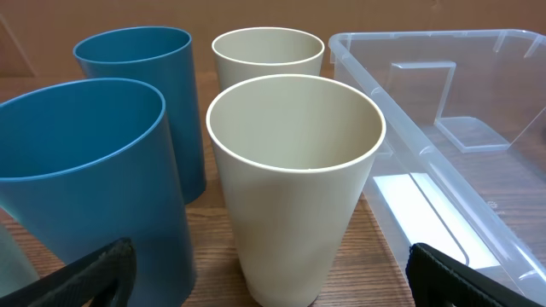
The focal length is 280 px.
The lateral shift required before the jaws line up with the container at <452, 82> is 25.8 cm to the right.
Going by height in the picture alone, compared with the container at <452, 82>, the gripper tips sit lower.
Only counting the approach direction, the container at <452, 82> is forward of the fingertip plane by 33.3 cm.
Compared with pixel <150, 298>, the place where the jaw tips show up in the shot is higher.
